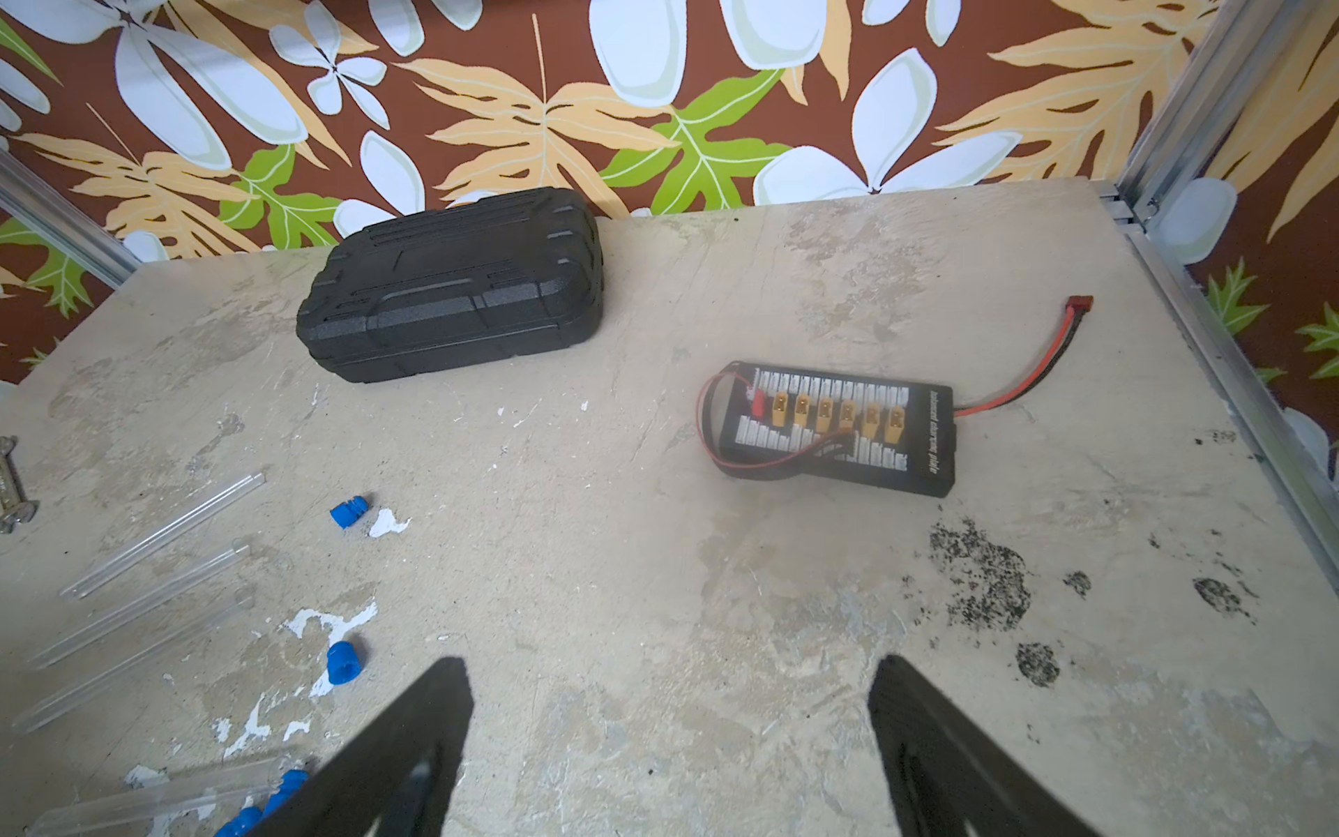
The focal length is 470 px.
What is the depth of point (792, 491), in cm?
29.9
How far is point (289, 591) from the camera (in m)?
0.328
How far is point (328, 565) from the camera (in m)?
0.333
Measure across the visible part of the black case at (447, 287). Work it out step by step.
Physical size ≈ 14.2 cm
Edges: (434, 211), (462, 365)
Size in pixels = sqrt((462 - 434)^2 + (365 - 211)^2) = 157 px
